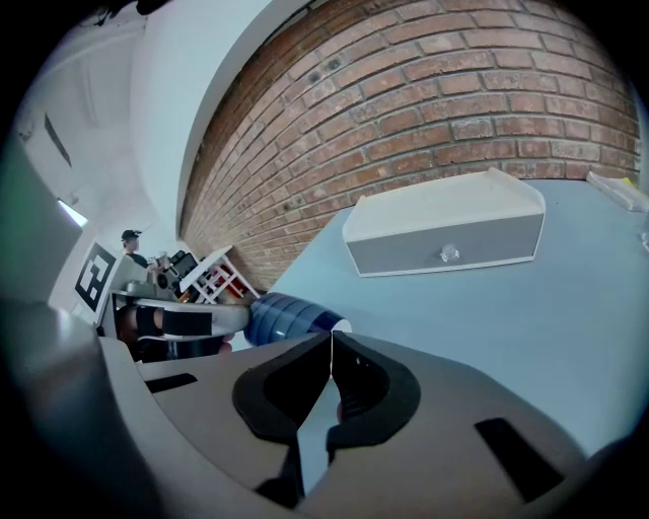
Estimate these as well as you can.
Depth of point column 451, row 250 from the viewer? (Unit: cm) Around 14.1cm.
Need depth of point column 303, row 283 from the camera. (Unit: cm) I'd say 28.6cm.
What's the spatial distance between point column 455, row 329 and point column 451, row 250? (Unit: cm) Straight line: 8.2cm.
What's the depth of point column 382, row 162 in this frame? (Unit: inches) About 15.4in.
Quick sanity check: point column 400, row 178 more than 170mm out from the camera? yes
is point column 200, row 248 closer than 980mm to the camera no
